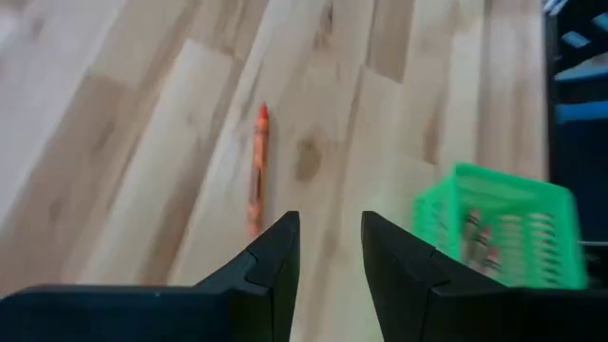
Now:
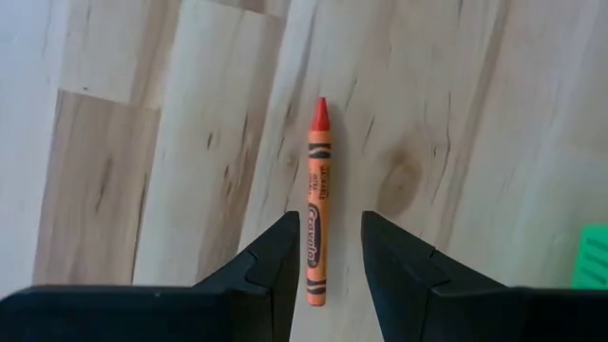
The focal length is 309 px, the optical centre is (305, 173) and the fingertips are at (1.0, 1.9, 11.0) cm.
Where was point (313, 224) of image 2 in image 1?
[256, 176]
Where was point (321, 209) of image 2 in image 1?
[262, 168]
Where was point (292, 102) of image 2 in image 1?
[245, 107]
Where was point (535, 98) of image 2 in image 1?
[380, 125]
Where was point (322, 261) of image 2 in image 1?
[261, 202]
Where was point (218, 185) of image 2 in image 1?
[190, 149]
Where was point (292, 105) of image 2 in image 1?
[244, 109]
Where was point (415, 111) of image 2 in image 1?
[317, 121]
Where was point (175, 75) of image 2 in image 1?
[173, 79]
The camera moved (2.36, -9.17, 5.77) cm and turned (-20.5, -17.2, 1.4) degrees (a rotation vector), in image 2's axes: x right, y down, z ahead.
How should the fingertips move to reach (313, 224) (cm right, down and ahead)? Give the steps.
Match in image 1: (256, 176)
Lens distortion: small
With the camera's turn undone = (256, 176) rotated by (20.5, 17.2, -1.4) degrees = (349, 60)
Shift in y = 60 - 224 = -164 px
Pixels from centre = 60 - 173 = -113 px
Depth = (focal length · move down - pixels from centre · move ahead) / shift = (309 · (-9.17) - (-113) · 5.77) / (-164) = (-2833.53 - (-652.01)) / (-164) = -2181.52 / (-164) = 13.3 cm
Right of the camera = (x - centre x) · depth / focal length = (313 - 305) · 13.3 / 309 = 0.3 cm
Down from the camera = (y - centre y) · depth / focal length = (224 - 173) · 13.3 / 309 = 2.2 cm
From the fingertips = (right, down, depth) - fingertips = (0.3, 2.2, 13.3) - (1.0, 1.9, 11.0) = (-0.7, 0.3, 2.3) cm
Is that point where the fingertips would close? no
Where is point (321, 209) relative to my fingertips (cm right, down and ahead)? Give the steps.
Match in image 1: (262, 168)
Lens distortion: small
With the camera's turn undone = (262, 168) rotated by (20.5, 17.2, -1.4) degrees = (355, 51)
Shift in y = 51 - 209 = -158 px
Pixels from centre = 51 - 173 = -122 px
Depth = (focal length · move down - pixels from centre · move ahead) / shift = (309 · (-9.17) - (-122) · 5.77) / (-158) = (-2833.53 - (-703.94)) / (-158) = -2129.59 / (-158) = 13.5 cm
Right of the camera = (x - centre x) · depth / focal length = (321 - 305) · 13.5 / 309 = 0.7 cm
Down from the camera = (y - centre y) · depth / focal length = (209 - 173) · 13.5 / 309 = 1.6 cm
From the fingertips = (right, down, depth) - fingertips = (0.7, 1.6, 13.5) - (1.0, 1.9, 11.0) = (-0.3, -0.3, 2.5) cm
Is that point where the fingertips would close? no
